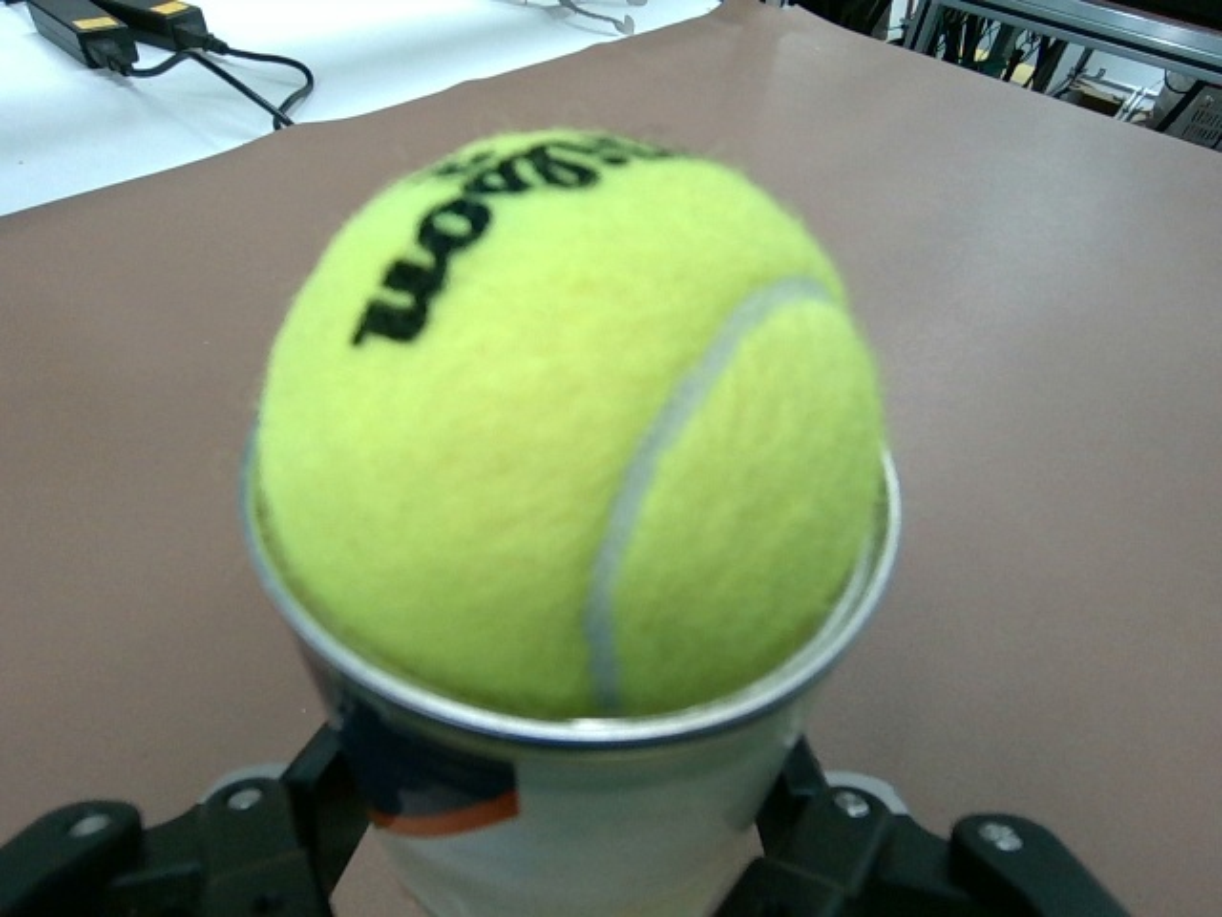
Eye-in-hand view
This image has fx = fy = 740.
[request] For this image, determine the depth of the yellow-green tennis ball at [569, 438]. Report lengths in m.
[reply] Looks like 0.062 m.
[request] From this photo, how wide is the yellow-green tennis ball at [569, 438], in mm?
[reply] Probably around 61 mm.
